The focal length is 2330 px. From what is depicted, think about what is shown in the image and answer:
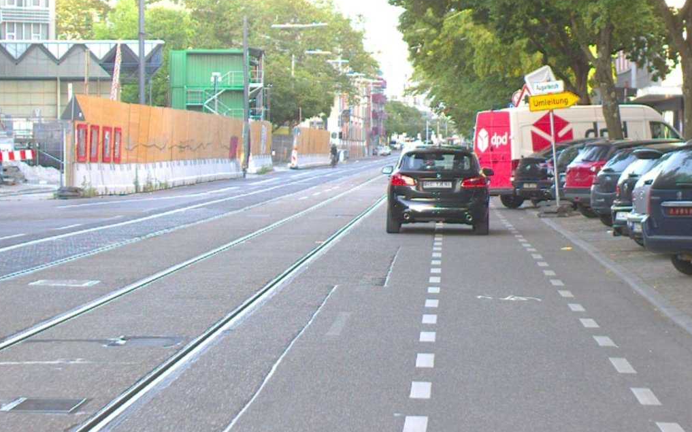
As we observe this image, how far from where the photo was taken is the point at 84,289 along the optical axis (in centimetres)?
2259

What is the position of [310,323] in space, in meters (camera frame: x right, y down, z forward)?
(-0.28, 0.86, 18.68)

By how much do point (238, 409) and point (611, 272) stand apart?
14414 millimetres

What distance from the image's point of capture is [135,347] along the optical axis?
16.3 m

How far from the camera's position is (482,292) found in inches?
908

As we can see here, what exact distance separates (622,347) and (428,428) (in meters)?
5.28

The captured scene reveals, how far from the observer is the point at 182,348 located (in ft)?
53.7

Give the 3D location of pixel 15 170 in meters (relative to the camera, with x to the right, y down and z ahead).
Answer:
(-9.45, -1.29, 66.56)

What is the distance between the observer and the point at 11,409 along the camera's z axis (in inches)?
496

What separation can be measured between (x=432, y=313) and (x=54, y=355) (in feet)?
16.7

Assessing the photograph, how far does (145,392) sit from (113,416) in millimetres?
1246

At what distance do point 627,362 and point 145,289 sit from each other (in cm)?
770

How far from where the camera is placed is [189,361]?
51.5 feet

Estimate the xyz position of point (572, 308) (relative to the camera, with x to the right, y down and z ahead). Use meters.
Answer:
(2.05, 0.84, 21.17)

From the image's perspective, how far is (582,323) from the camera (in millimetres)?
19487

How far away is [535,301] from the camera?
21716 millimetres

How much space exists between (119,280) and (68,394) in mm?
10664

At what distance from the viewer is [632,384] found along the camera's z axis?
48.2 feet
